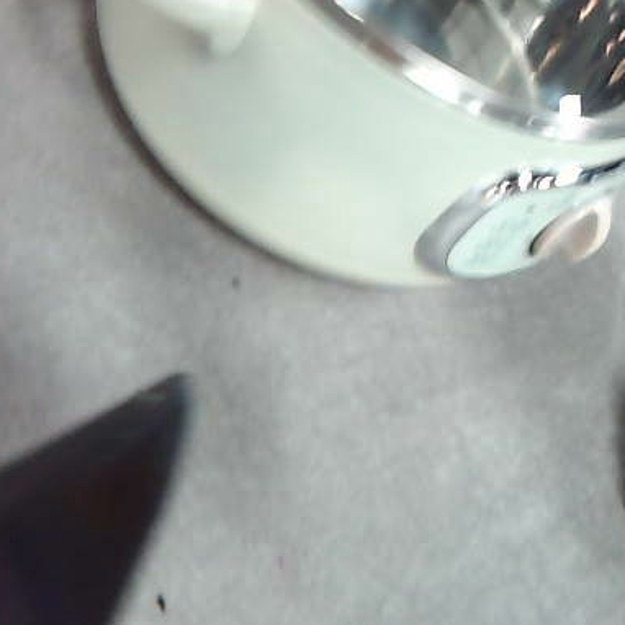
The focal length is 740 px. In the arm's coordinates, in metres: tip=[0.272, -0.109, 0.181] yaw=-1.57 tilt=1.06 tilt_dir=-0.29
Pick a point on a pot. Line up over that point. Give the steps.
Pot: at (319, 144)
Where the gripper would land: (193, 585)
Error right in the picture: about 0.000 m
Error up in the picture: about 0.121 m
Picture right, in the arm's axes = (cos(yaw), sin(yaw)) = (cos(-1.57), sin(-1.57)) = (0.001, -1.000)
Picture up, in the arm's axes = (-sin(yaw), cos(yaw)) = (1.000, 0.001)
Move = error right * picture right + error up * picture up = 0.000 * (0.001, -1.000) + 0.121 * (1.000, 0.001) = (0.121, 0.000) m
Goal = tip + move = (0.272, -0.109) + (0.121, 0.000) = (0.393, -0.109) m
Length of the move = sqrt(0.121^2 + 0.000^2) = 0.121 m
Already lined up (within 0.02 m)? 0.121 >= 0.02, so no
